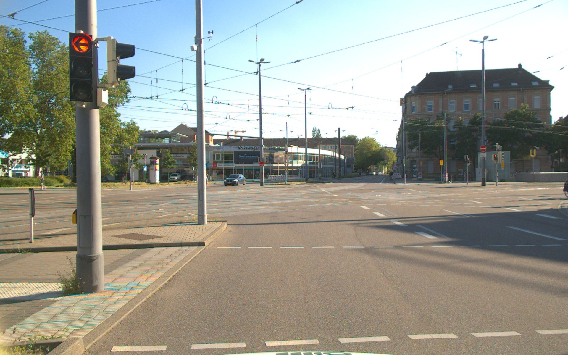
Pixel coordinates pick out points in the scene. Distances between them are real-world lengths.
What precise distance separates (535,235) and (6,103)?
57.7 metres

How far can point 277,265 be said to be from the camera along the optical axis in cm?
823

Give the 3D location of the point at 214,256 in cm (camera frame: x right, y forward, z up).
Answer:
(-142, 918, -149)

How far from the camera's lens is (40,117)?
59414 mm

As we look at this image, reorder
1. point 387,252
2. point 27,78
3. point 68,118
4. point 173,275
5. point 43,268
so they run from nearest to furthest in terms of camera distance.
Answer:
point 173,275
point 43,268
point 387,252
point 27,78
point 68,118

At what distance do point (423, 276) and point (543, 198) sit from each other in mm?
24272

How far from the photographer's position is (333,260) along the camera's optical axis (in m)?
8.91

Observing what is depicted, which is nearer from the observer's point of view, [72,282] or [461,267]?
[72,282]

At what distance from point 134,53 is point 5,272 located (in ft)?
13.6

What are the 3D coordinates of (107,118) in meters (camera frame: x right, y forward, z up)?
(-26.43, 69.78, 7.80)

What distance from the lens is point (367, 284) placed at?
6944mm

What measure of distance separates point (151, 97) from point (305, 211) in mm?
11462

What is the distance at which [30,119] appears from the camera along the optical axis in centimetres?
6173

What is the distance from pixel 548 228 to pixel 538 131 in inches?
2800

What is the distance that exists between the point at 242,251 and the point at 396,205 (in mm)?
14331

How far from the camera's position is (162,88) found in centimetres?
2228

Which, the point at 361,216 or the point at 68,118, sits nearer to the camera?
the point at 361,216

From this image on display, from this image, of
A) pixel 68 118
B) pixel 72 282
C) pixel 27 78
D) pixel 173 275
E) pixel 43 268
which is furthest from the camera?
pixel 68 118

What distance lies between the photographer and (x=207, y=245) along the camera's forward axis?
10173 mm

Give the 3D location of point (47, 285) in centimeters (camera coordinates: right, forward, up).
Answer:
(-335, 664, -148)

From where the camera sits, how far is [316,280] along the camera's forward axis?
7.09 meters

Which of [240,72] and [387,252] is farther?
[240,72]

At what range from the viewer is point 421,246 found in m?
10.7
